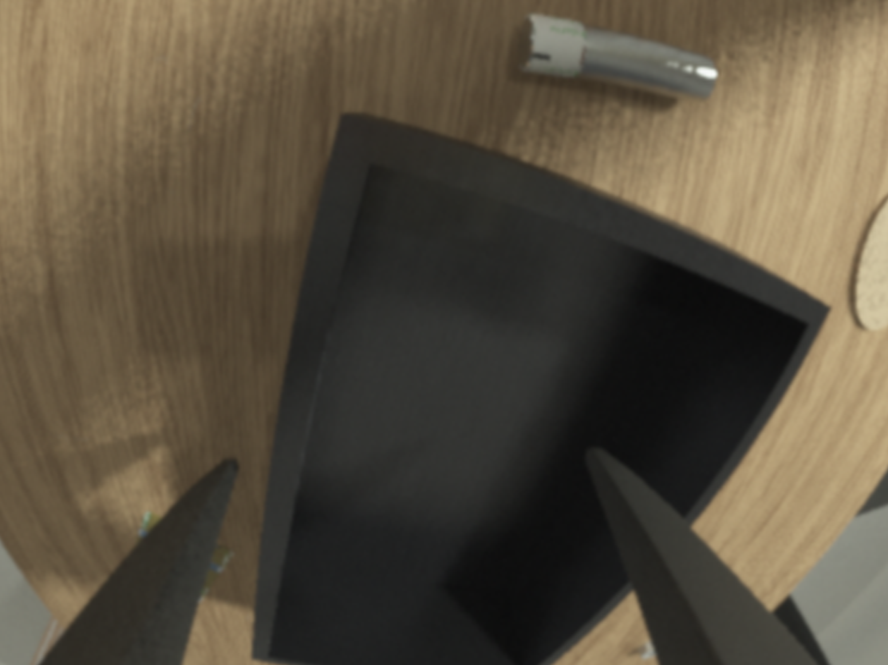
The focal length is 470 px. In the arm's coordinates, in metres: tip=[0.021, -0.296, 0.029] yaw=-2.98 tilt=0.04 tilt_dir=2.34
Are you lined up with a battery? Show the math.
Battery: at (613, 58)
Going straight down, the gripper lands at: (407, 382)
Gap right in the picture ≈ 0.064 m
Gap up in the picture ≈ 0.117 m
Picture right, in the arm's axes = (cos(yaw), sin(yaw)) = (cos(-2.98), sin(-2.98)) = (-0.987, -0.161)
Picture up, in the arm's axes = (-sin(yaw), cos(yaw)) = (0.161, -0.987)
Move = gap right × picture right + gap up × picture up = 0.064 × (-0.987, -0.161) + 0.117 × (0.161, -0.987) = (-0.044, -0.126) m
Target = tip + move = (0.021, -0.296) + (-0.044, -0.126) = (-0.023, -0.422) m
Length of the move = √((-0.044)² + (-0.126)²) = 0.133 m
Lined up (within 0.02 m)? 0.133 ≥ 0.02, so no
